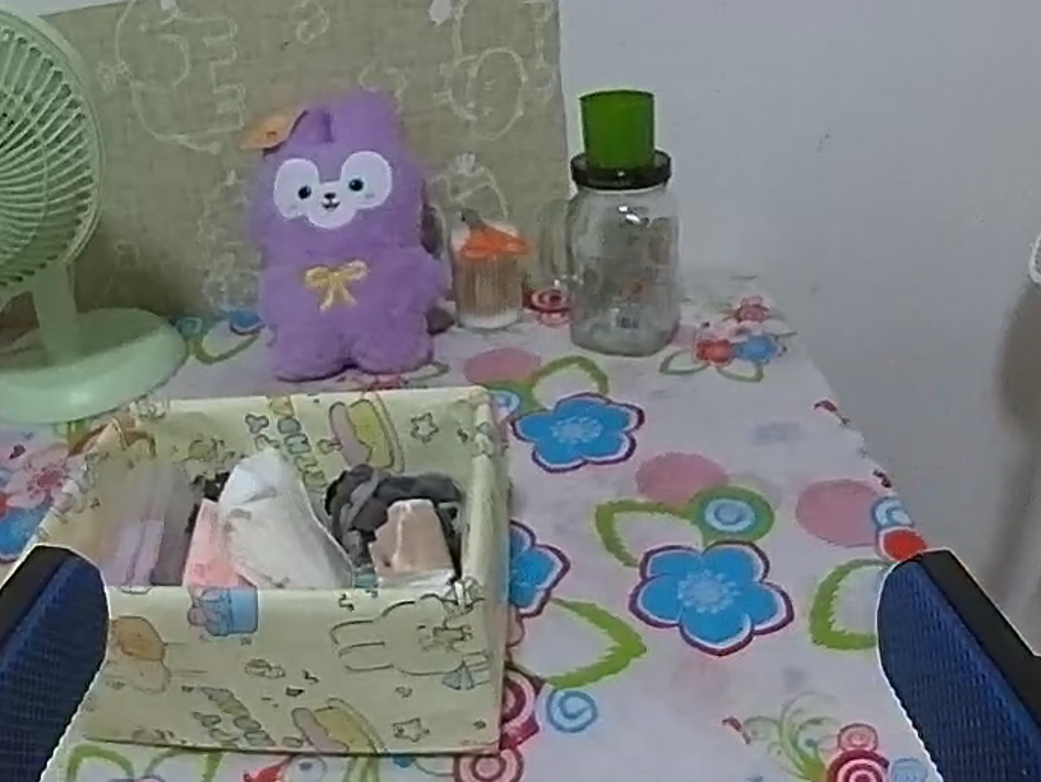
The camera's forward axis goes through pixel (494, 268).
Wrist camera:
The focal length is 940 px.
- Measured from the camera, what are the coordinates of the green lid along x right, y down, z forward? Please use cm.
= (8.8, -11.3, 62.7)
- x, y, z in cm of the purple plush bunny relative to the camera (x right, y down, z forward)?
= (-10.1, -0.6, 66.8)
